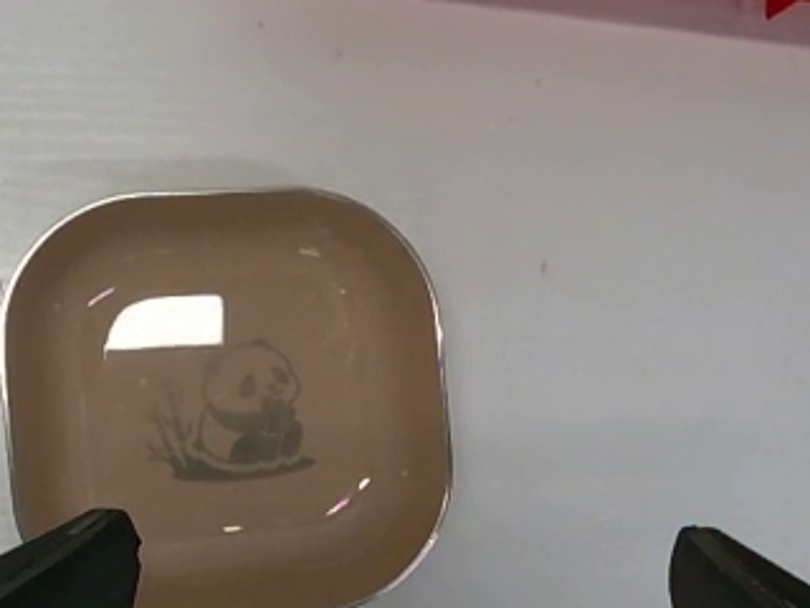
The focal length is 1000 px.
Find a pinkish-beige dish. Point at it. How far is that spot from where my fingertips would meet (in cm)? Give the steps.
Where the fingertips would meet: at (397, 538), depth ≈ 14.9 cm
Pinkish-beige dish: at (221, 361), depth ≈ 35.5 cm
Ahead = object depth − fingertip depth = 35.5 − 14.9 = 20.6 cm
Right of the fingertips ≈ -7.1 cm
Down from the fingertips ≈ -4.0 cm
Straight-line distance = √(ahead² + right² + down²) = √(20.6² + (-7.1)² + (-4.0)²) = 22.2 cm
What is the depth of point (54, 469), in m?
0.33
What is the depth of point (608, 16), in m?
0.40
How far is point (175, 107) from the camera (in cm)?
35.2
